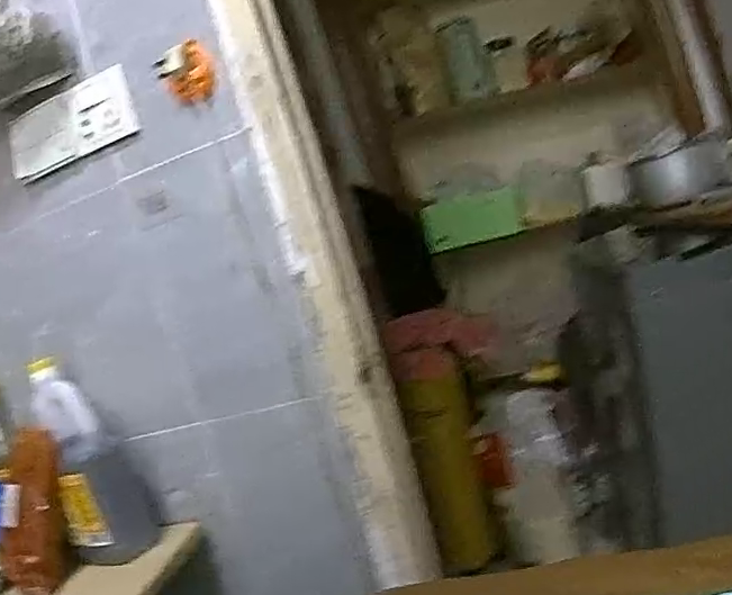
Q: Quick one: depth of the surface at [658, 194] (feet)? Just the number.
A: 4.3
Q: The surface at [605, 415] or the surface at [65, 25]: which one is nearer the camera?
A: surface at [65, 25]
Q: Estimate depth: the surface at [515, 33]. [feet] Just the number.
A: 6.4
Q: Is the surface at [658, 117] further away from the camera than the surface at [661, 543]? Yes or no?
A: yes
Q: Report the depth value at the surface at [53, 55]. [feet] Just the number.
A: 2.3
